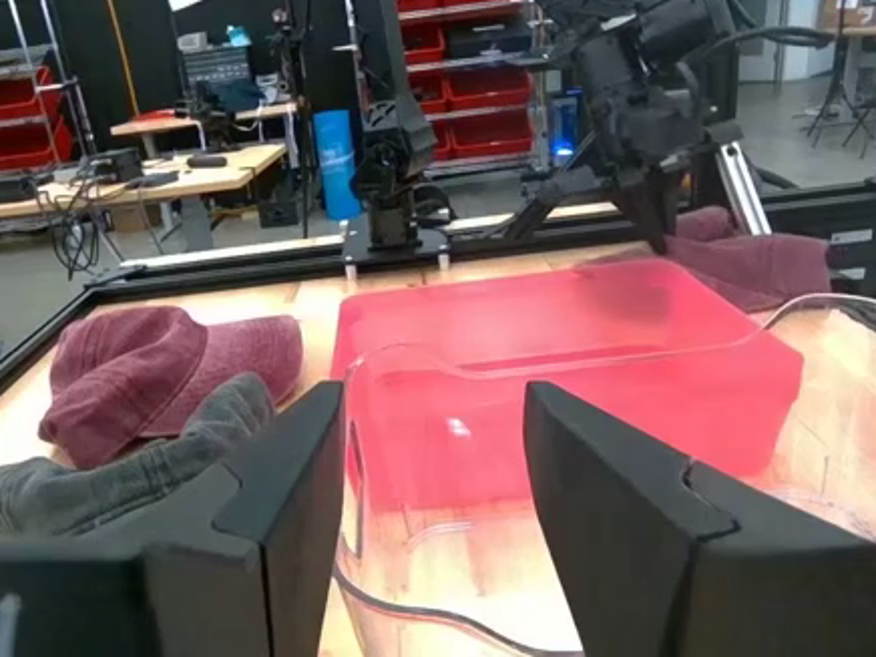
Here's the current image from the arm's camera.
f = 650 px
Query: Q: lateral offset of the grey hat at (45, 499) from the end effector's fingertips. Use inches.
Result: The lateral move that lines the hand up with the grey hat at (45, 499) is 7.4 inches to the left.
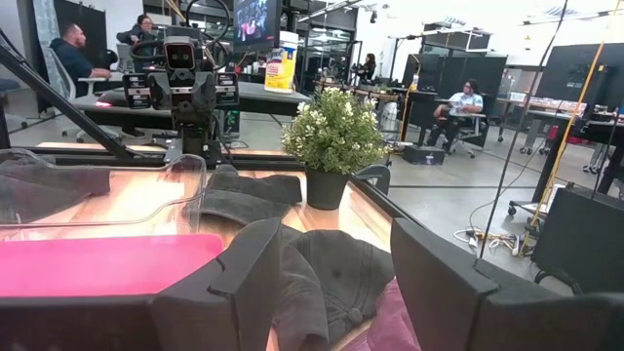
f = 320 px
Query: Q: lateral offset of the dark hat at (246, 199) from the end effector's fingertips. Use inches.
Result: The lateral move that lines the hand up with the dark hat at (246, 199) is 4.6 inches to the left.
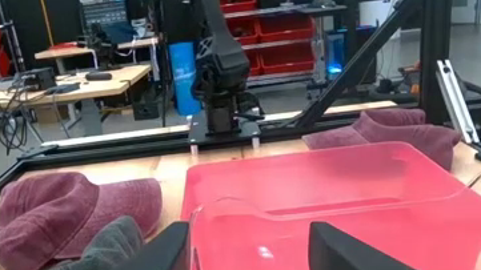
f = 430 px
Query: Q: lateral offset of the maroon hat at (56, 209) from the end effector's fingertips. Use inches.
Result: The lateral move that lines the hand up with the maroon hat at (56, 209) is 7.0 inches to the left.
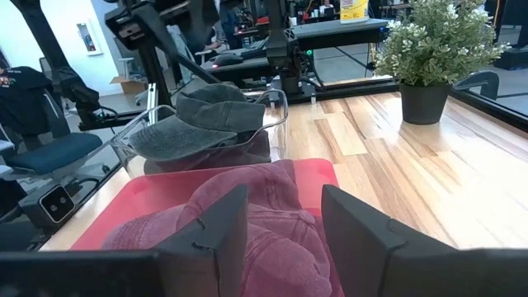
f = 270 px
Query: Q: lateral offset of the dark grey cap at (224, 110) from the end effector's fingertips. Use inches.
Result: The lateral move that lines the hand up with the dark grey cap at (224, 110) is 2.4 inches to the left.
